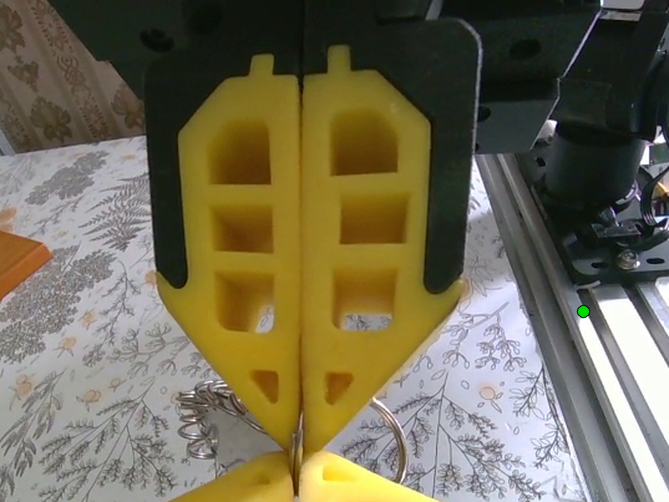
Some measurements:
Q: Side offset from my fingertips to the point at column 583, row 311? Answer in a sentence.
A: That's 19.5 centimeters right.
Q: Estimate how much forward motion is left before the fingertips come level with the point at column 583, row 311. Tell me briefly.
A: Looks like 21.9 centimeters.
